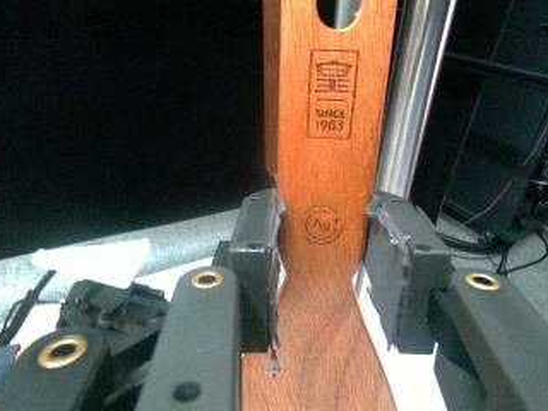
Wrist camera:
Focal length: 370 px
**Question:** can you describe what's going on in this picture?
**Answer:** a black gripper is holding a reddish-brown wooden piece that has markings printed on it. behind it there's a shiny metal pole, a dark background and some cables off to the right. a few white and black items sit on the left side.

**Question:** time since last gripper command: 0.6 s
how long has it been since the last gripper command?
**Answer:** it's been 0.6 s since the last gripper command.

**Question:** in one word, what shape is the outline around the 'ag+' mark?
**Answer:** circle

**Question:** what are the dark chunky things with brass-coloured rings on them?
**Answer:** gripper fingers

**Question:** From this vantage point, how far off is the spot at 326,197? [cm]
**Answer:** approx. 9.4 centimetres

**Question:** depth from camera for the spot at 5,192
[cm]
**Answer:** approx. 111.8 centimetres

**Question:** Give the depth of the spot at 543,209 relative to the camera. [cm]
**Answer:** approx. 160.1 centimetres

